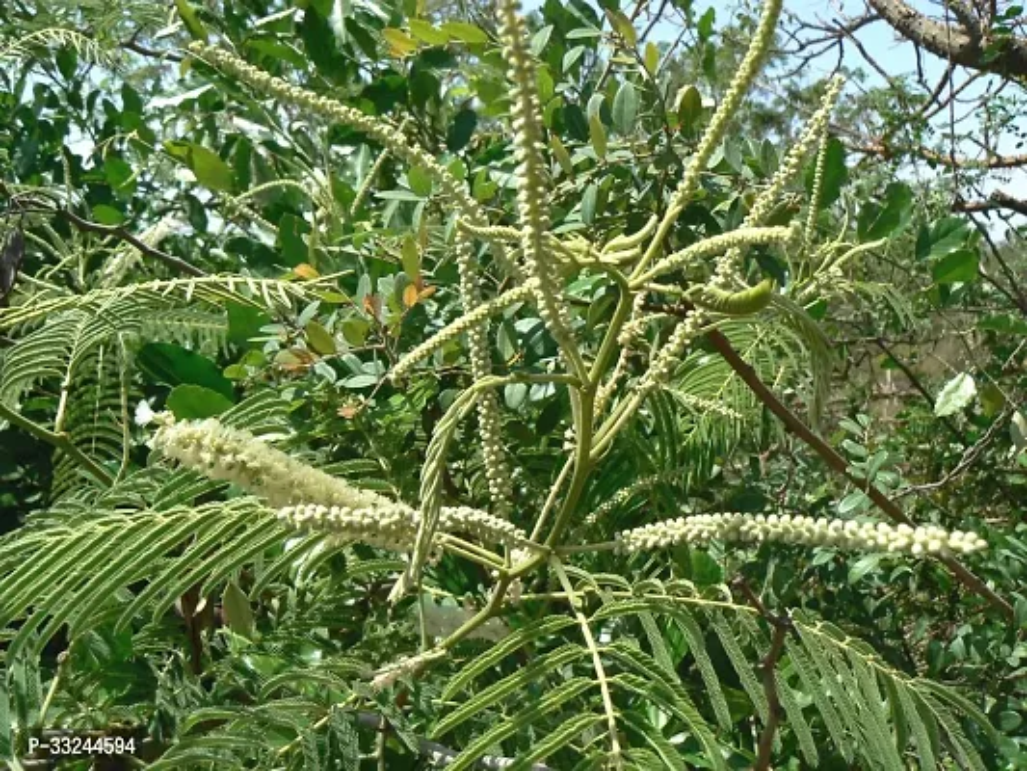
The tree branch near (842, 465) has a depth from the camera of 59 centimeters.
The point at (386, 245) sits 59 centimeters from the camera.
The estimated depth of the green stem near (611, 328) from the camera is 40 centimeters.
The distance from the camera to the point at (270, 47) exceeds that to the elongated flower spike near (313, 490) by 27 centimeters.
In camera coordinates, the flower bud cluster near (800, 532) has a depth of 38 centimeters.
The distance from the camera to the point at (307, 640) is 52 centimeters.
